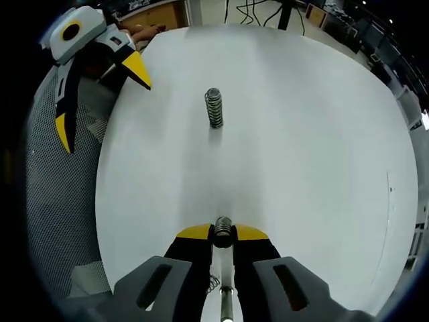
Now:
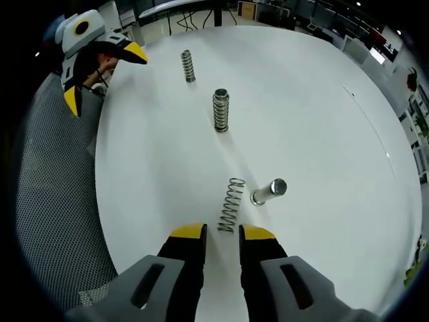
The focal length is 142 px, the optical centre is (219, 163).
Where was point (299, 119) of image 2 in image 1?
[314, 232]
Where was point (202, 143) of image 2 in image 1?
hidden
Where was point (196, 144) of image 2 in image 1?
hidden
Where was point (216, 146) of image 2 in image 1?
hidden
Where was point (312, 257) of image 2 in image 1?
out of view
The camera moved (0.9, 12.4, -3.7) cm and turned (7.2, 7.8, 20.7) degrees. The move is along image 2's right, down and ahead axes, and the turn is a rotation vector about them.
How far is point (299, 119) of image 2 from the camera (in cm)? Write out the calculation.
Match in image 1: (314, 232)
Lens distortion: too large to triangulate
Depth by eye ≈ 17.9 cm
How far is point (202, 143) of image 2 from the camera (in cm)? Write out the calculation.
Match in image 1: hidden, so can't triangulate
Depth by eye ≈ 16.4 cm
